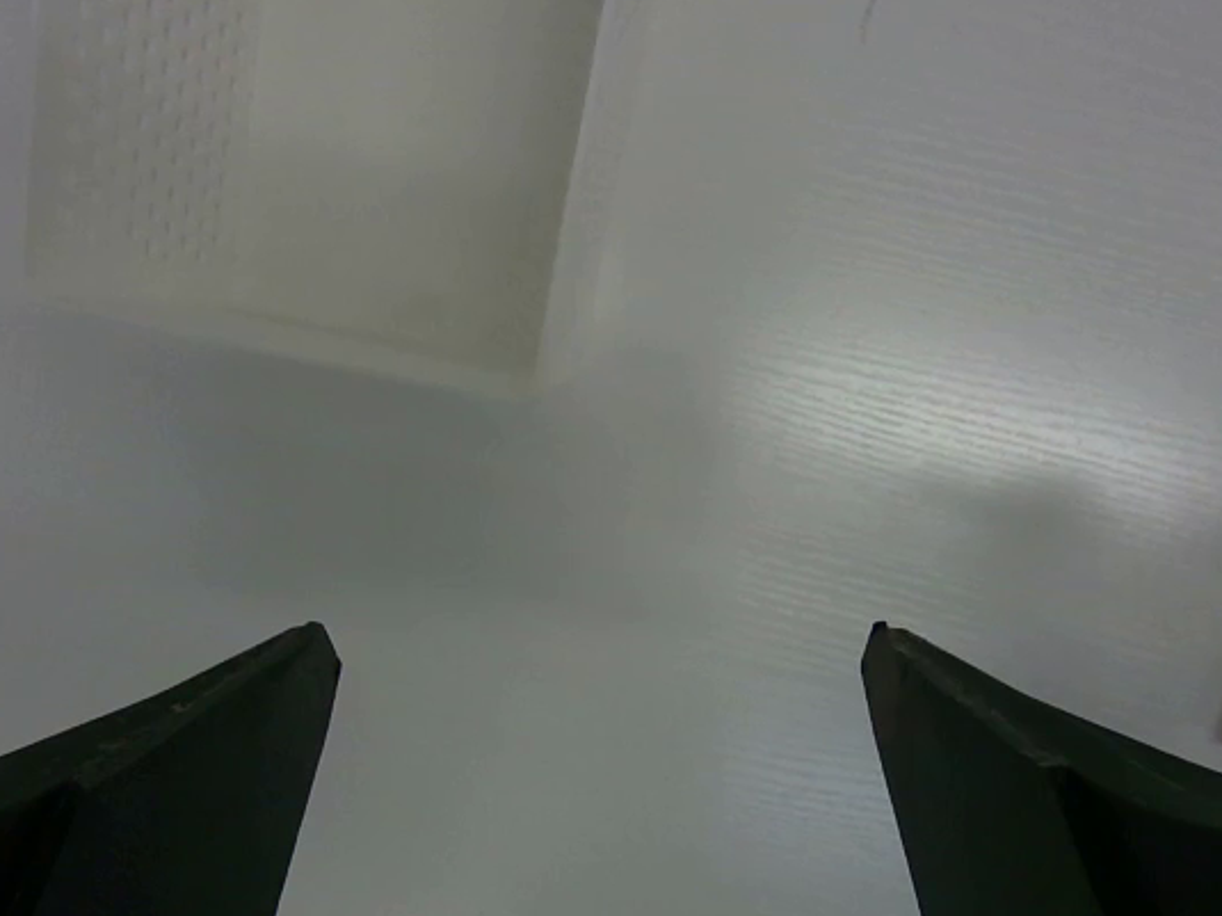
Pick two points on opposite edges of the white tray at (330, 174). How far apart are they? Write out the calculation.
Real size ≈ 15.5 cm
Edge pixels: (33, 165), (610, 190)
Size in the image = √((610 − 33)² + (190 − 165)²) = 578 px
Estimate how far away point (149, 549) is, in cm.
31.3
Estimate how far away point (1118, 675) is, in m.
0.315
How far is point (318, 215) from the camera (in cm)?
28.6
